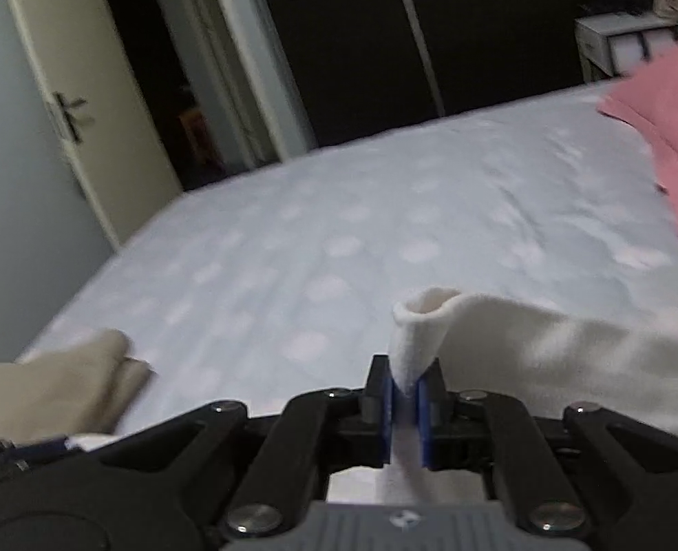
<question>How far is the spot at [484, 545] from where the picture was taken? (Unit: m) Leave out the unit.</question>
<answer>0.052</answer>
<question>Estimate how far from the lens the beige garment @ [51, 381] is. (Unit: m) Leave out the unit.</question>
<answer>0.746</answer>
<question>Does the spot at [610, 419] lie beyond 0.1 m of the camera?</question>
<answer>no</answer>
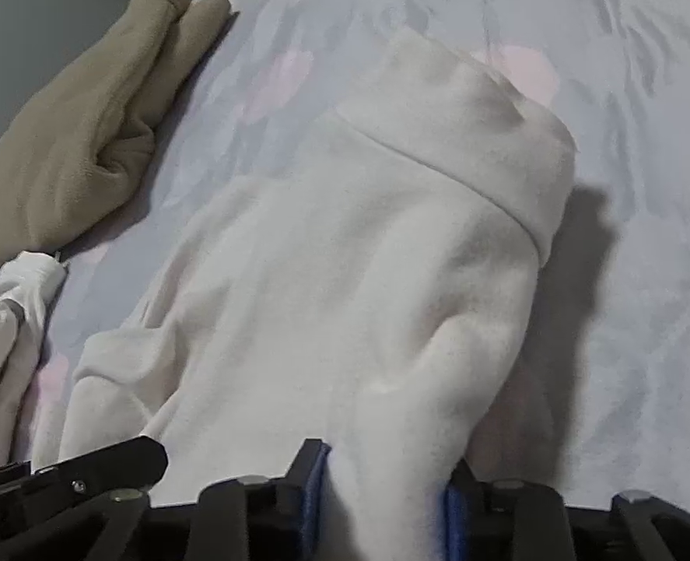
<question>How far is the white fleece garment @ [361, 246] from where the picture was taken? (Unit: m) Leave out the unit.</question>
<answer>0.160</answer>
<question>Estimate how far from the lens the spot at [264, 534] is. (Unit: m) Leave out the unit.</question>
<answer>0.094</answer>
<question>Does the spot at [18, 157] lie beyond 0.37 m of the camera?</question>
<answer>yes</answer>
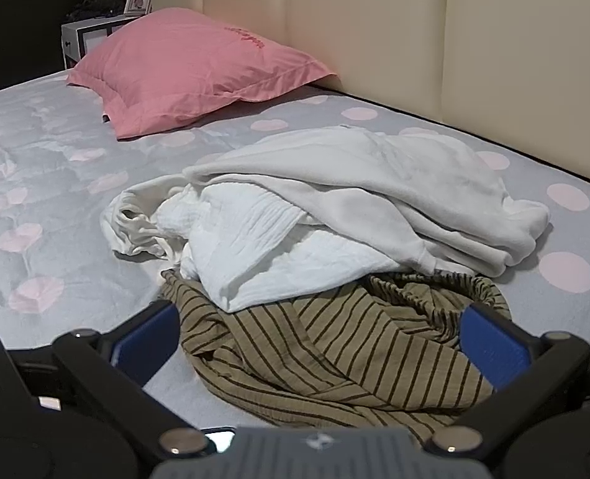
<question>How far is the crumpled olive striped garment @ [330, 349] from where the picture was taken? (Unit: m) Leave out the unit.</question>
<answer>0.334</answer>
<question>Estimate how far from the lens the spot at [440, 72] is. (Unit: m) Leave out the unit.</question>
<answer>0.776</answer>
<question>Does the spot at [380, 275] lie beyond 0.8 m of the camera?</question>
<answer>no</answer>
